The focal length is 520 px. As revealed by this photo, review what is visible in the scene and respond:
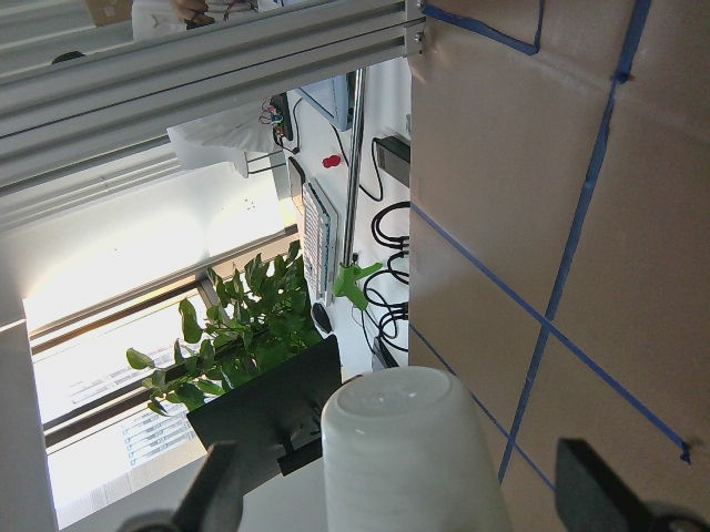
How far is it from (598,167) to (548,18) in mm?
114

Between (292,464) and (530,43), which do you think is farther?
(292,464)

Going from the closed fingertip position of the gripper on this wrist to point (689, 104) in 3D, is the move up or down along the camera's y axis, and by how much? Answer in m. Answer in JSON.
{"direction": "up", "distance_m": 0.154}

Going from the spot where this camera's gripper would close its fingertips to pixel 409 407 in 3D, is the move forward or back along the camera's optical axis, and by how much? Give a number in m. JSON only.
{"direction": "forward", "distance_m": 0.019}

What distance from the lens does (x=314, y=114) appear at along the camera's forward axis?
1.031 m

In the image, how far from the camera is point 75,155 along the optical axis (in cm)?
39.2

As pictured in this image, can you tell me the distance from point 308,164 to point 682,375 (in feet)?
3.029

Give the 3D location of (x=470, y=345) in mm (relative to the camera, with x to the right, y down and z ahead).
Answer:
(148, 104, 674)

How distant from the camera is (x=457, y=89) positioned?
1.602ft

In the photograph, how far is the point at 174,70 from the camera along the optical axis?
15.49 inches

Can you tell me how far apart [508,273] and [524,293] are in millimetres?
26

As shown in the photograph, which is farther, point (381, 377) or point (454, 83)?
point (454, 83)

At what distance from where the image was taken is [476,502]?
17.6 centimetres

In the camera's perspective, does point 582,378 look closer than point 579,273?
No

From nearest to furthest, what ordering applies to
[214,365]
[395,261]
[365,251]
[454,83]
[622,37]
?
[622,37], [454,83], [395,261], [365,251], [214,365]

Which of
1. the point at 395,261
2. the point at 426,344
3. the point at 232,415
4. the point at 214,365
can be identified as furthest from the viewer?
the point at 214,365

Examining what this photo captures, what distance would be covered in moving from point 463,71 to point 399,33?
0.222 feet

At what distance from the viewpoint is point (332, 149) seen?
1020 mm

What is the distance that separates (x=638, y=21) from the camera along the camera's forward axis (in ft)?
1.027

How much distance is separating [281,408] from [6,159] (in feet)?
2.636

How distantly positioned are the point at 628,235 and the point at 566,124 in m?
0.096

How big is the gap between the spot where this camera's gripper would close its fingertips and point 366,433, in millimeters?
16

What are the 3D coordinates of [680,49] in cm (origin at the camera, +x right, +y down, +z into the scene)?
(18.7, -12.6, 29.7)

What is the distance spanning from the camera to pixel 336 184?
3.539 ft

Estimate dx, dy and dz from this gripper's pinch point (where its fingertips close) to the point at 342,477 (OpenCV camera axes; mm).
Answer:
(-17, 16, 19)

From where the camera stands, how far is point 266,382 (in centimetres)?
99.5

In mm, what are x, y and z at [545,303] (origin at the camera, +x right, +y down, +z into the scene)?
(183, 36, 502)
